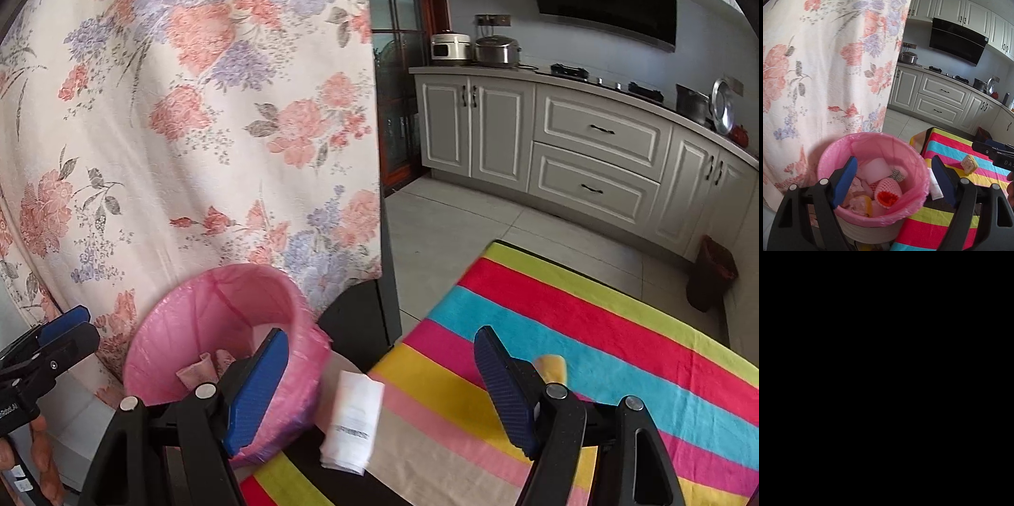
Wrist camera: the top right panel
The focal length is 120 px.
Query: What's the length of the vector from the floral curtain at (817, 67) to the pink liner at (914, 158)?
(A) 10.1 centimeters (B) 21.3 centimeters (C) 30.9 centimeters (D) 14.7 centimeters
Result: C
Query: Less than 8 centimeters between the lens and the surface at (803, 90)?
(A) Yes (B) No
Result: B
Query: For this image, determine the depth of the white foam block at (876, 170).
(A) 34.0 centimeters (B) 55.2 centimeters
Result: A
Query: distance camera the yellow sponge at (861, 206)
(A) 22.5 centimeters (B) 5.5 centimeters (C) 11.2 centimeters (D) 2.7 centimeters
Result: A
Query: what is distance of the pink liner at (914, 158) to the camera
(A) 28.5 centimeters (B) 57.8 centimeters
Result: A
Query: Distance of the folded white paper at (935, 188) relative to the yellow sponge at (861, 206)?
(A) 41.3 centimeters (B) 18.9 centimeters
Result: B
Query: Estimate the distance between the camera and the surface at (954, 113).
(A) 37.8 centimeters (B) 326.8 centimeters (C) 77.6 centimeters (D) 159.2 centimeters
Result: D
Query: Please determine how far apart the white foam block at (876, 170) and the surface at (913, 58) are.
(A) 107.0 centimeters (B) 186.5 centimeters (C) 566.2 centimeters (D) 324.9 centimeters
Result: B
